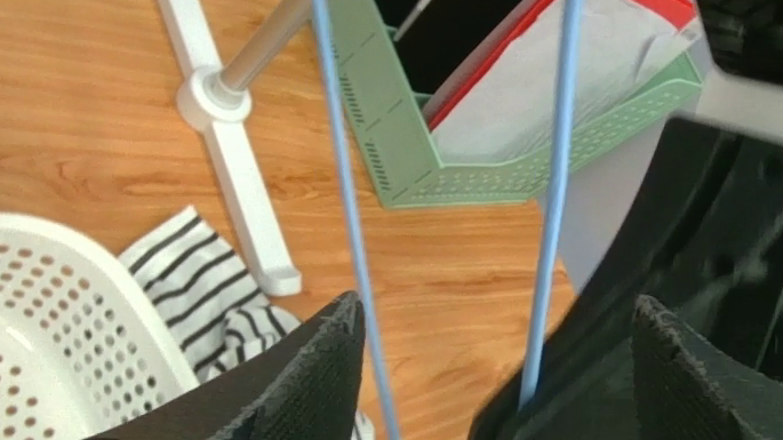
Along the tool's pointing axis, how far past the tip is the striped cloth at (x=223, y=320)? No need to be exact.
I'd say 21 cm.
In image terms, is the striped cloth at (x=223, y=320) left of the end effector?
Yes
